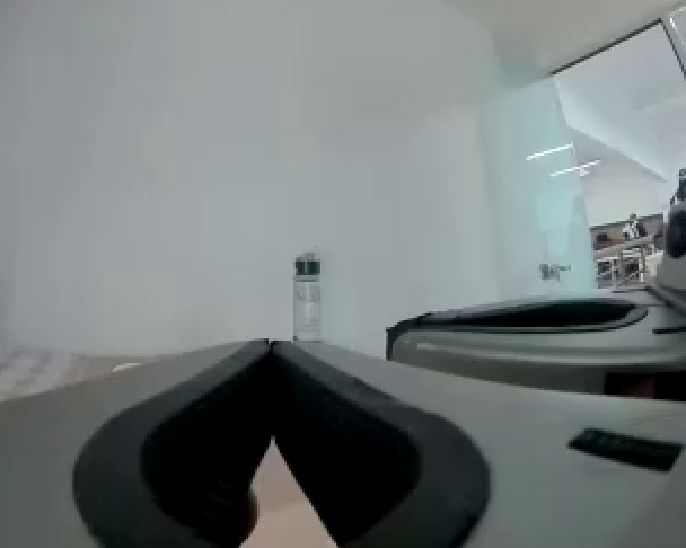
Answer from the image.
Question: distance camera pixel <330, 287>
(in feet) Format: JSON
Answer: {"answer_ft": 3.5}

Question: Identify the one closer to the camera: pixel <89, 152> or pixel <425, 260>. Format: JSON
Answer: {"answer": "pixel <89, 152>"}

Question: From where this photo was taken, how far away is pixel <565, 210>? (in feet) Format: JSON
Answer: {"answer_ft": 6.6}

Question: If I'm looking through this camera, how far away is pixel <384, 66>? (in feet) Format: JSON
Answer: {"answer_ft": 4.0}

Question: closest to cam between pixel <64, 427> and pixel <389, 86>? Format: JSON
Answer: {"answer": "pixel <64, 427>"}

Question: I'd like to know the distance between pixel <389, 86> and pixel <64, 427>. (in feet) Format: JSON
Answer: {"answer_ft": 4.7}

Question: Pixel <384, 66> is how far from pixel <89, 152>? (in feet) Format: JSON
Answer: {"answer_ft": 3.8}

